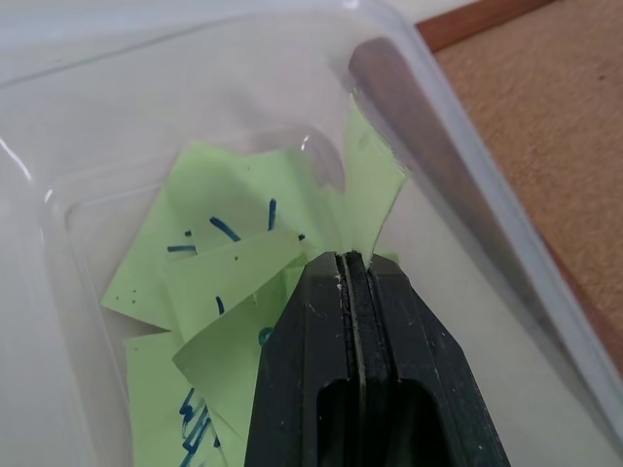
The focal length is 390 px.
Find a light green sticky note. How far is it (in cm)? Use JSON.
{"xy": [228, 272], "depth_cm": 12.7}
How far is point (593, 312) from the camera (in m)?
0.16
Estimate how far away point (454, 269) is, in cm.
16.1
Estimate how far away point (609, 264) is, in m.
0.18
